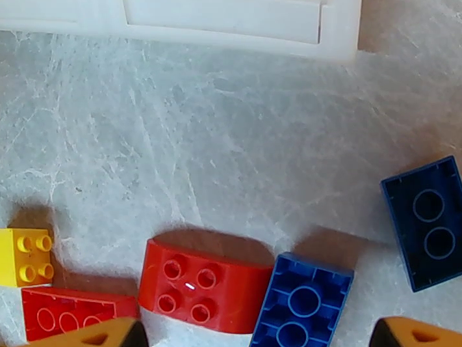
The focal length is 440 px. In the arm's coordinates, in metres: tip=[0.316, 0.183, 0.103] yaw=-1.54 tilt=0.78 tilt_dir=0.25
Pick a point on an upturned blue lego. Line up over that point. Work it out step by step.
Upturned blue lego: pixel (295, 329)
Going straight down, the gripper lands at: (297, 286)
Error right in the image ≈ -0.001 m
Error up in the image ≈ -0.019 m
Image right, in the arm's axes = (cos(yaw), sin(yaw)) = (cos(-1.54), sin(-1.54)) = (0.031, -1.000)
Image up, in the arm's axes = (-sin(yaw), cos(yaw)) = (1.000, 0.031)
Move = error right · image right + error up · image up = -0.001 · (0.031, -1.000) + (-0.019) · (1.000, 0.031) = (-0.019, 0.000) m
Target = tip + move = (0.316, 0.183) + (-0.019, 0.000) = (0.297, 0.183) m
Distance to move = √((-0.019)² + 0.000²) = 0.019 m
Lined up to begin with (within 0.02 m)? 0.019 < 0.02, so yes
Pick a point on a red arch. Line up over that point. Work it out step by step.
Red arch: pixel (201, 283)
Going straight down, the gripper lands at: (297, 286)
Error right in the image ≈ -0.040 m
Error up in the image ≈ 0.000 m
Image right, in the arm's axes = (cos(yaw), sin(yaw)) = (cos(-1.54), sin(-1.54)) = (0.031, -1.000)
Image up, in the arm's axes = (-sin(yaw), cos(yaw)) = (1.000, 0.031)
Move = error right · image right + error up · image up = -0.040 · (0.031, -1.000) + 0.000 · (1.000, 0.031) = (-0.001, 0.040) m
Target = tip + move = (0.316, 0.183) + (-0.001, 0.040) = (0.315, 0.223) m
Distance to move = √((-0.001)² + 0.040²) = 0.040 m
Lined up to begin with (within 0.02 m)? 0.040 ≥ 0.02, so no
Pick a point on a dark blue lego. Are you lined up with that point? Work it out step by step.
Dark blue lego: pixel (432, 222)
Going straight down, the gripper lands at: (297, 286)
Error right in the image ≈ 0.056 m
Error up in the image ≈ 0.023 m
Image right, in the arm's axes = (cos(yaw), sin(yaw)) = (cos(-1.54), sin(-1.54)) = (0.031, -1.000)
Image up, in the arm's axes = (-sin(yaw), cos(yaw)) = (1.000, 0.031)
Move = error right · image right + error up · image up = 0.056 · (0.031, -1.000) + 0.023 · (1.000, 0.031) = (0.025, -0.055) m
Target = tip + move = (0.316, 0.183) + (0.025, -0.055) = (0.341, 0.128) m
Distance to move = √(0.025² + (-0.055)²) = 0.060 m
Lined up (within 0.02 m)? 0.060 ≥ 0.02, so no
